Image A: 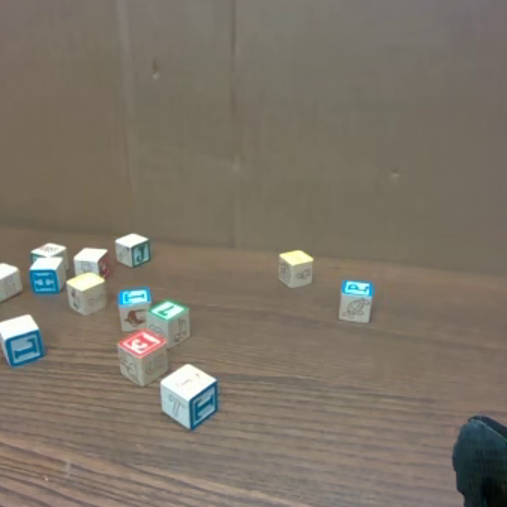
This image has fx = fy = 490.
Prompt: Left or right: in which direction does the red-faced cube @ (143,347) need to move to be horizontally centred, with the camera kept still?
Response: right

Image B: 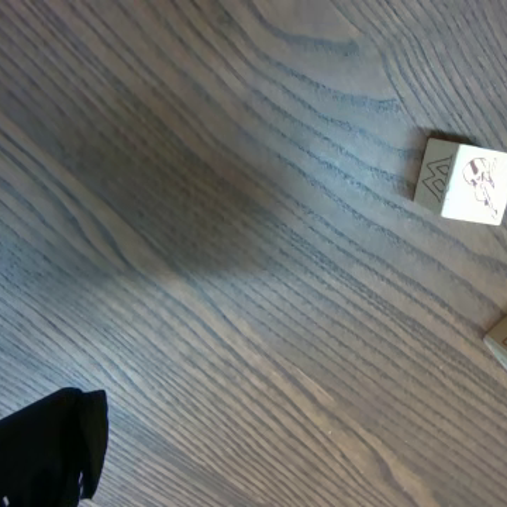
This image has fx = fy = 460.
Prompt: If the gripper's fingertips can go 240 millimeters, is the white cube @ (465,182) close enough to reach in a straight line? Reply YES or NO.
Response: YES

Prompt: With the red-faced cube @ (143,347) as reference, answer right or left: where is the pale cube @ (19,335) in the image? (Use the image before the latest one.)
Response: left

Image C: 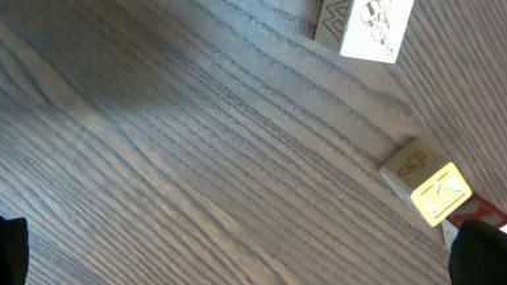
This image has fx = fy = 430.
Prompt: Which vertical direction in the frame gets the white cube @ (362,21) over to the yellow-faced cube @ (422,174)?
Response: down

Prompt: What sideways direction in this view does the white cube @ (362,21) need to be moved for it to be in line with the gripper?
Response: left

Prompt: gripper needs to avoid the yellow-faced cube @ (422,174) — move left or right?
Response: left

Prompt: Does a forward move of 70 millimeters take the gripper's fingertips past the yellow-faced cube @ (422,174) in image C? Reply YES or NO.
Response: NO

